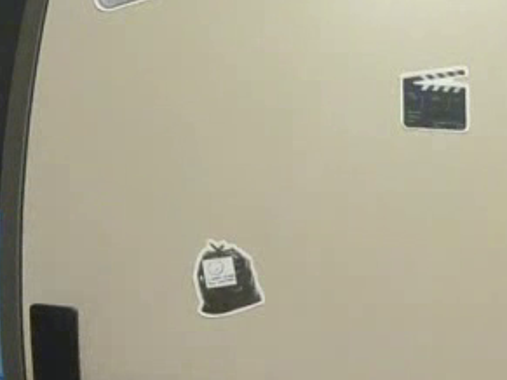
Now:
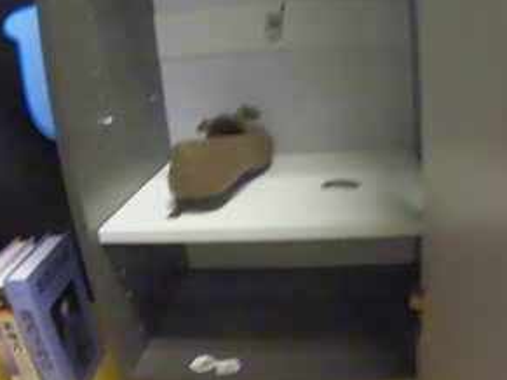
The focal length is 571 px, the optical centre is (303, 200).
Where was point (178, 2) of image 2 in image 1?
hidden
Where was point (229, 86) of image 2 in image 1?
hidden
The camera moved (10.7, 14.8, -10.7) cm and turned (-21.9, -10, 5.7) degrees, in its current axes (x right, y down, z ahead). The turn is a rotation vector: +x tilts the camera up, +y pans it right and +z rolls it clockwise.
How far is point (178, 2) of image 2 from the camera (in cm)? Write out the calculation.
Match in image 1: hidden, so can't triangulate
Depth by eye: about 73.5 cm
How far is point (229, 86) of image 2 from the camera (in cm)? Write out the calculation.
Match in image 1: hidden, so can't triangulate
Depth by eye: about 77.8 cm
